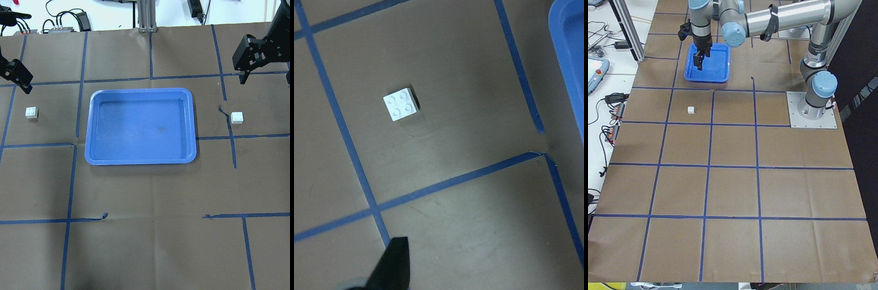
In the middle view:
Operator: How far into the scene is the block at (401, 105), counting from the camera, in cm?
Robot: 39.9
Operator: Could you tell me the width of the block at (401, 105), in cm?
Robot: 3.7
